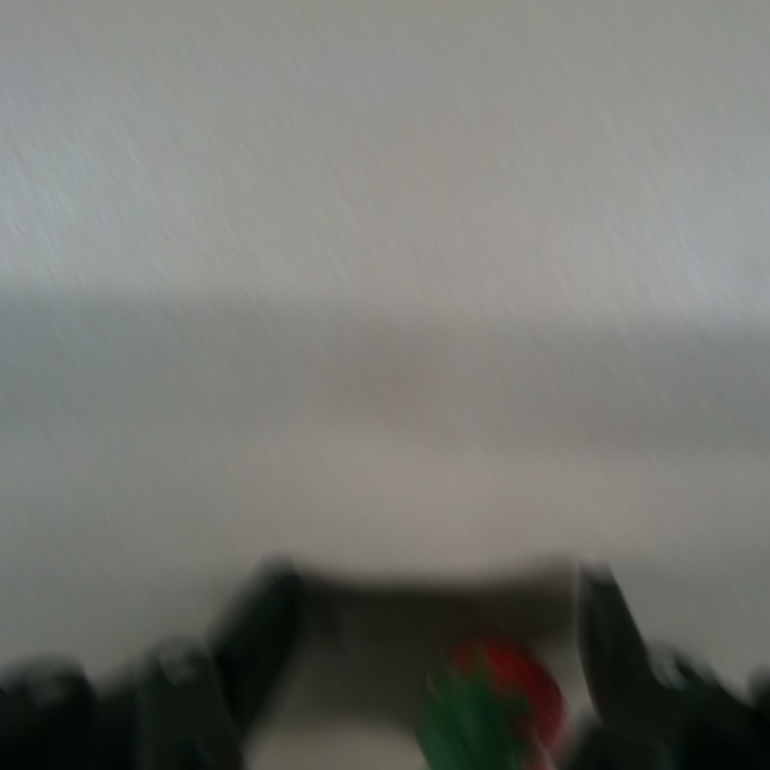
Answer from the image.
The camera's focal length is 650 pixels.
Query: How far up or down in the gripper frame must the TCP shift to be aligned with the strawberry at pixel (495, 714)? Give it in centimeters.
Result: down: 0.5 centimeters
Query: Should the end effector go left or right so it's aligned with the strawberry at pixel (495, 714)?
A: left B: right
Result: B
